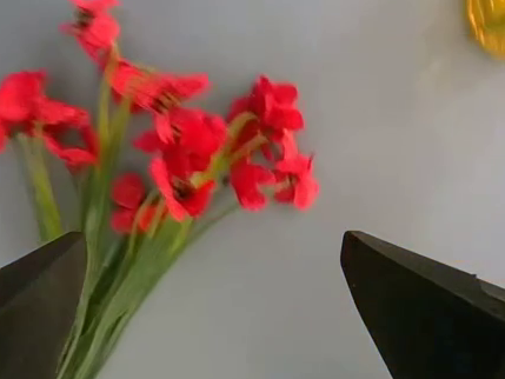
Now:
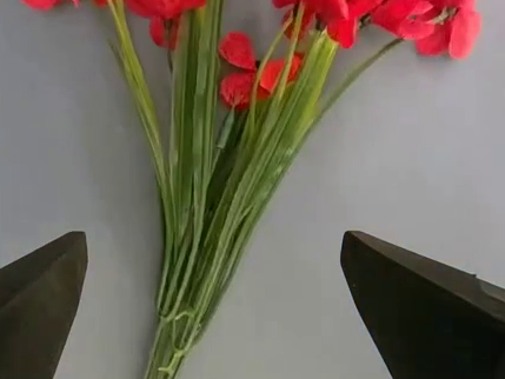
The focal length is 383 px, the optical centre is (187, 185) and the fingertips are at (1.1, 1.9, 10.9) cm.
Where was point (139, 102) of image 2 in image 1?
[45, 222]
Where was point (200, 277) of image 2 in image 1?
[79, 359]
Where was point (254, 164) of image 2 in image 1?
[129, 279]
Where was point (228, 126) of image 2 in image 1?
[111, 251]
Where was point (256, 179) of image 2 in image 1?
[131, 289]
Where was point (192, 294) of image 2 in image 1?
[72, 371]
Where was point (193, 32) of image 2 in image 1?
[90, 181]
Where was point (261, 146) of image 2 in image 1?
[135, 268]
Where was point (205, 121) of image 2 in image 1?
[93, 249]
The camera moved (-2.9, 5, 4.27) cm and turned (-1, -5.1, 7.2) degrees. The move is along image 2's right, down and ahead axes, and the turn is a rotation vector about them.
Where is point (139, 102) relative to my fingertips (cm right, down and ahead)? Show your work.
Match in image 1: (45, 222)
Lens distortion: small
With the camera's turn undone = (45, 222) rotated by (1, 5.1, -7.2) degrees = (88, 229)
Disparity in y = 229 - 102 = 127 px
Pixels from centre = 229 - 185 = 44 px
Depth = (focal length * move down - pixels from centre * move ahead) / disparity = (383 * 5 - 44 * 4.27) / 127 = (1915 - 187.88) / 127 = 1727.12 / 127 = 13.6 cm
Right of the camera = (x - centre x) * depth / focal length = (139 - 187) * 13.6 / 383 = -1.7 cm
Down from the camera = (y - centre y) * depth / focal length = (102 - 185) * 13.6 / 383 = -2.9 cm
From the fingertips = (right, down, depth) - fingertips = (-1.7, -2.9, 13.6) - (1.1, 1.9, 10.9) = (-2.8, -4.8, 2.7) cm
Between the fingers? no
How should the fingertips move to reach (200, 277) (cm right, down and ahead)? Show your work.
Match in image 1: (79, 359)
Lens distortion: small
With the camera's turn undone = (79, 359) rotated by (1, 5.1, -7.2) degrees = (137, 358)
Disparity in y = 358 - 277 = 81 px
Pixels from centre = 358 - 185 = 173 px
Depth = (focal length * move down - pixels from centre * move ahead) / disparity = (383 * 5 - 173 * 4.27) / 81 = (1915 - 738.71) / 81 = 1176.29 / 81 = 14.5 cm
Right of the camera = (x - centre x) * depth / focal length = (200 - 187) * 14.5 / 383 = 0.5 cm
Down from the camera = (y - centre y) * depth / focal length = (277 - 185) * 14.5 / 383 = 3.5 cm
From the fingertips = (right, down, depth) - fingertips = (0.5, 3.5, 14.5) - (1.1, 1.9, 10.9) = (-0.6, 1.6, 3.6) cm
Between the fingers? no
